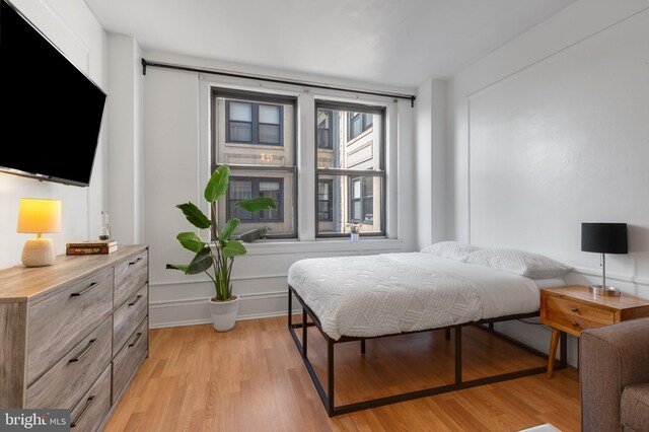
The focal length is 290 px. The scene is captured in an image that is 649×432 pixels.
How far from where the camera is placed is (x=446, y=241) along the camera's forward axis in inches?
130

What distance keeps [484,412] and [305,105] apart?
10.8 feet

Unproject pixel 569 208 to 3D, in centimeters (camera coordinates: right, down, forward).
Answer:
(193, -6, 229)

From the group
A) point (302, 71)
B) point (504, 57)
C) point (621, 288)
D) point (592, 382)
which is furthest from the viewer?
point (302, 71)

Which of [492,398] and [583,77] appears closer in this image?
[492,398]

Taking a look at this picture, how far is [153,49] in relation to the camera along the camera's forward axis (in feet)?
9.68

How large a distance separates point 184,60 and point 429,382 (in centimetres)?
371

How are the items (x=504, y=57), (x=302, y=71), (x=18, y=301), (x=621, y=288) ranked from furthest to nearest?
(x=302, y=71), (x=504, y=57), (x=621, y=288), (x=18, y=301)

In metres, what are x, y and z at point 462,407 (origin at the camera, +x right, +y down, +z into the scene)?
(0.84, 1.16, 1.77)

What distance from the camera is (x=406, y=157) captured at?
3912 millimetres

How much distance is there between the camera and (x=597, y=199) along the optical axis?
83.3 inches

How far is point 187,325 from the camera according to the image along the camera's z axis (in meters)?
3.06

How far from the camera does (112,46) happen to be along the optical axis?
2.69 m

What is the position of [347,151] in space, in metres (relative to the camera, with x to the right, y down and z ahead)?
(0.31, -0.87, 3.95)

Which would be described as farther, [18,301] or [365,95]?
[365,95]

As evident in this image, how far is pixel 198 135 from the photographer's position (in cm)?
314

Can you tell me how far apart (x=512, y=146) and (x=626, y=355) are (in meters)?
2.09

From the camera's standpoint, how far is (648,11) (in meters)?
1.85

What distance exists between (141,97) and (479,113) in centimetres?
353

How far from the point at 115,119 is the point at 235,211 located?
4.77 feet

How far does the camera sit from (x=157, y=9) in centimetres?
236

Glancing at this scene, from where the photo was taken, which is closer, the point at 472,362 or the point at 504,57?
the point at 472,362

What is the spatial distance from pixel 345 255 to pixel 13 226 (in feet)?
9.31
